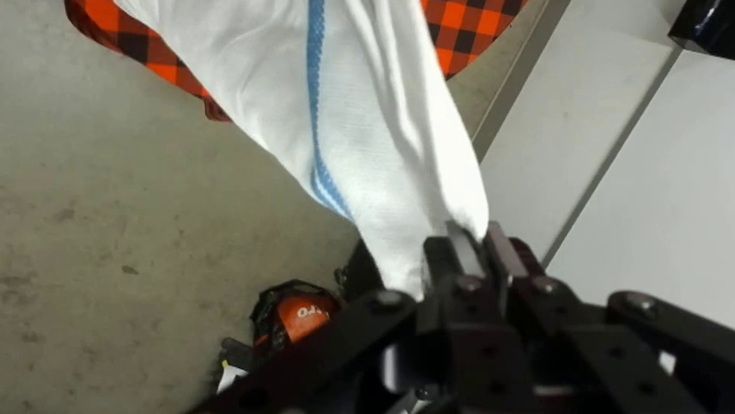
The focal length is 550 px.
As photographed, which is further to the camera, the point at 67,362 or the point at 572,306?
the point at 67,362

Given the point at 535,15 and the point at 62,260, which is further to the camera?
the point at 535,15

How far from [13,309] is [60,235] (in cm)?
27.8

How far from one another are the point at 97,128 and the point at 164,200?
0.969ft

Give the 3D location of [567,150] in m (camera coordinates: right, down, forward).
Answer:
(0.644, -0.183, 1.783)

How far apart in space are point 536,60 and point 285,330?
1.30 metres

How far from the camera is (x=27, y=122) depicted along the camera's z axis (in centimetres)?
144.4

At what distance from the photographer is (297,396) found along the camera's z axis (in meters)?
0.09

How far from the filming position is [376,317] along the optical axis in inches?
4.51

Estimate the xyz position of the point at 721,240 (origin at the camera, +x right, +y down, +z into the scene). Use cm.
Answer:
(87.0, 8.1, 136.3)

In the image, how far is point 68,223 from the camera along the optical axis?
1617 mm

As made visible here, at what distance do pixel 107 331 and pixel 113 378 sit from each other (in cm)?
20.6

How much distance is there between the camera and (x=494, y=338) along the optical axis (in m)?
0.10

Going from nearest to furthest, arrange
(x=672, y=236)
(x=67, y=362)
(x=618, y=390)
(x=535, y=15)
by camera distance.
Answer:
(x=618, y=390), (x=672, y=236), (x=67, y=362), (x=535, y=15)

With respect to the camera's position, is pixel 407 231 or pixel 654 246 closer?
pixel 407 231

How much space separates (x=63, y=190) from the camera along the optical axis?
1.57 meters

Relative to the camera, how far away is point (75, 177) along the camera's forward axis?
156.3 cm

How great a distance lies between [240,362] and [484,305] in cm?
206.0

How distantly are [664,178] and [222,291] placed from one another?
1.45m

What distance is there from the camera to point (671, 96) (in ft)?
5.06

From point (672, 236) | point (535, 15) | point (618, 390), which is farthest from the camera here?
point (535, 15)

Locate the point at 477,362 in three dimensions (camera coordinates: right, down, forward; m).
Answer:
(0.019, 0.027, 0.095)

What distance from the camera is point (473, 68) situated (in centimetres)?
199.5
